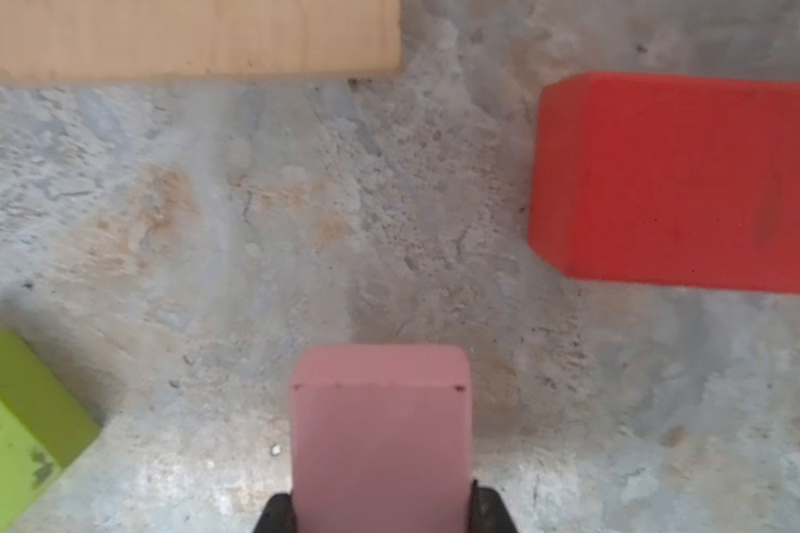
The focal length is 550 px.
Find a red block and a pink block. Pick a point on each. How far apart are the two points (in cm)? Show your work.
Red block: at (699, 181), depth ≈ 8.1 cm
Pink block: at (378, 402), depth ≈ 8.8 cm
Gap in the image plane ≈ 5.8 cm
Depth gap = 8.8 − 8.1 = 0.7 cm
Straight-line distance = √(gap in the image plane² + depth gap²) = √(5.8² + 0.7²) = 5.8 cm
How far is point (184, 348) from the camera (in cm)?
11.8
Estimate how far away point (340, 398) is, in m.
0.088
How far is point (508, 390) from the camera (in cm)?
11.7
